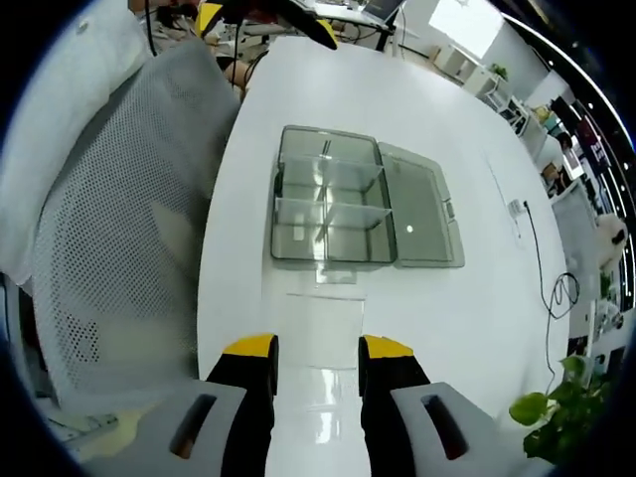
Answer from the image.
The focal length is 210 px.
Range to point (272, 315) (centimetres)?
20.0cm or so.
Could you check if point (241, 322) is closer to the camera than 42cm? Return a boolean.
True
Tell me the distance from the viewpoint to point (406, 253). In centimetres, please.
Looks like 21.4cm.
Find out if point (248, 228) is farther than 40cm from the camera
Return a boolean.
False
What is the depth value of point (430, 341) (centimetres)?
Estimated at 21.7cm.
